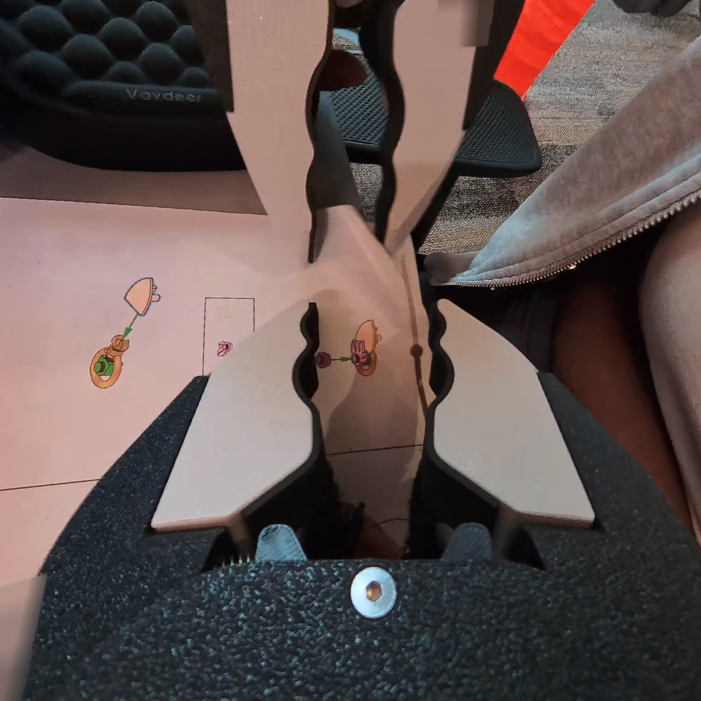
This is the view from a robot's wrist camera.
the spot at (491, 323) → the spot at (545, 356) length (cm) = 5.1
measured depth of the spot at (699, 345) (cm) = 12.9
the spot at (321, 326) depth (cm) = 14.8
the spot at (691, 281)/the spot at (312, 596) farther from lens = spot at (691, 281)
